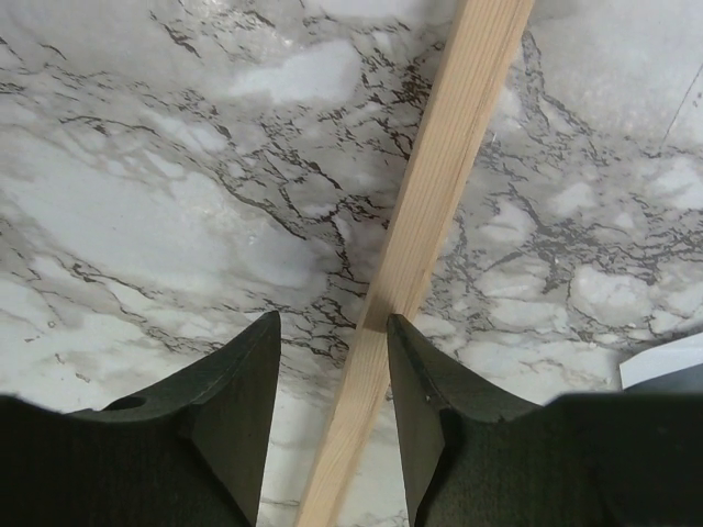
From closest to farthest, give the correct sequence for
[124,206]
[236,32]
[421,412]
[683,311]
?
[421,412] < [236,32] < [124,206] < [683,311]

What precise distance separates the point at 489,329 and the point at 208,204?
12.2cm

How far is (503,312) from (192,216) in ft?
0.41

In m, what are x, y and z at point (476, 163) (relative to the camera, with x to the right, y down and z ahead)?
(0.042, -0.036, 0.148)

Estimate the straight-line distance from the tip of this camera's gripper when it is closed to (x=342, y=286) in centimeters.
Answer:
2.3

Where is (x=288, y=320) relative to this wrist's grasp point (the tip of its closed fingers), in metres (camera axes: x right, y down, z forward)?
(-0.020, 0.002, 0.026)

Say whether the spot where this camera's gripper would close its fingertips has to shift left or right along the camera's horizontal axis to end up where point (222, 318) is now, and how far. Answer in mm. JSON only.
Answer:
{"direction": "left", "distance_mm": 47}

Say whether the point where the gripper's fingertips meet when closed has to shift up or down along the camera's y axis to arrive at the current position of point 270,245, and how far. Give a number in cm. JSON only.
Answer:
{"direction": "up", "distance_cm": 2.7}

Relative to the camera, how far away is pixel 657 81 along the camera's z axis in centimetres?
13.7

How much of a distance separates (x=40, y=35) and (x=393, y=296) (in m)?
0.14

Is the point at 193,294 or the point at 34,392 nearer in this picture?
the point at 193,294

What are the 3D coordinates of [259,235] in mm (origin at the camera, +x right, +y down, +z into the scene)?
(-35, -12, 159)

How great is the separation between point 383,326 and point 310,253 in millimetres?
39

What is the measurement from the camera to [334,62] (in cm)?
13.3

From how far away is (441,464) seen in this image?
65mm

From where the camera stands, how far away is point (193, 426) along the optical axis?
6.7 centimetres

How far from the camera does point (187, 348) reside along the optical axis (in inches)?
7.12

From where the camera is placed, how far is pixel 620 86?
0.14 meters

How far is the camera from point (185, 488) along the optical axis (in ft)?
0.21

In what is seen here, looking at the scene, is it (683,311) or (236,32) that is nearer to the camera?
(236,32)

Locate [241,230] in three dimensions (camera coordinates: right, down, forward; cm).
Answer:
(-4.2, -1.4, 15.7)

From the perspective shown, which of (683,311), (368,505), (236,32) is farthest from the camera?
(368,505)

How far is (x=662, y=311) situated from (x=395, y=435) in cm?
12.9

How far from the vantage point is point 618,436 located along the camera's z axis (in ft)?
0.10

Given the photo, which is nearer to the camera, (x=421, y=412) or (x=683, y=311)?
(x=421, y=412)

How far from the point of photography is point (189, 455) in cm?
6.6

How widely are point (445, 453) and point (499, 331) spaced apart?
12.7cm
